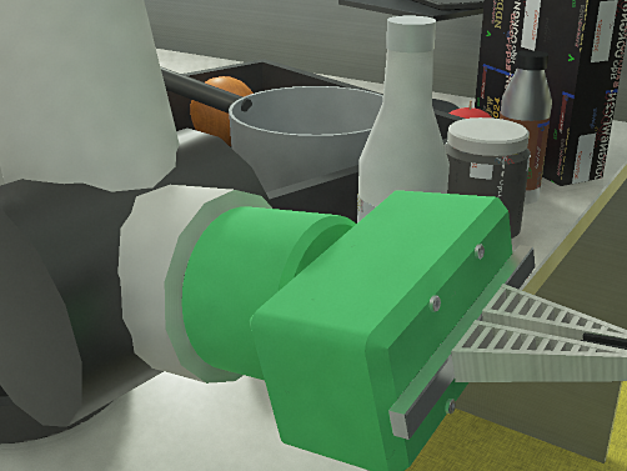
Measured point to point, the box located at x=575, y=64 and the jar located at x=490, y=163 are 19.6 cm apart.
The real-world distance between point x=548, y=309 and point x=34, y=128 is approximately 20.9 cm.
Between the jar located at x=490, y=163 and point x=189, y=392, the one more in the foreground is point x=189, y=392.
Of point x=486, y=94 and the box located at x=575, y=64, the one sitting further away is point x=486, y=94.
Seen from the camera, point x=548, y=309 lies at a depth of 25.0 cm.
Of point x=34, y=128 and point x=608, y=194, the one in front from the camera's view is point x=34, y=128.
Seen from the camera, point x=140, y=296 lies at a depth of 29.2 cm.
